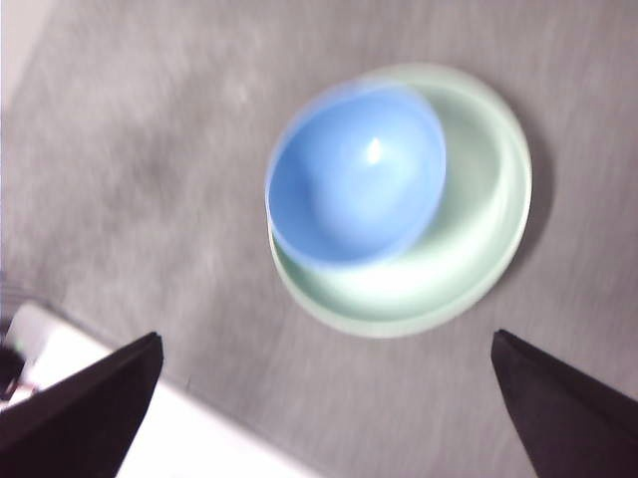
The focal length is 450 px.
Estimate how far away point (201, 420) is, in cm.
38.3
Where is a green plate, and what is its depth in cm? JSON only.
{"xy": [402, 296], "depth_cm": 32.6}
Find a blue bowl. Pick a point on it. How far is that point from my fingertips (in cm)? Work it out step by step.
Where the fingertips would meet: at (330, 345), depth ≈ 12.3 cm
Blue bowl: at (355, 179), depth ≈ 36.8 cm
Ahead = object depth - fingertip depth = 36.8 - 12.3 = 24.5 cm
Right of the fingertips ≈ 2.2 cm
Down from the fingertips ≈ -7.7 cm
Total distance = √(ahead² + right² + down²) = √(24.5² + 2.2² + (-7.7)²) = 25.8 cm
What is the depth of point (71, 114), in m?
0.603
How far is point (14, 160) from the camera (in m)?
0.647
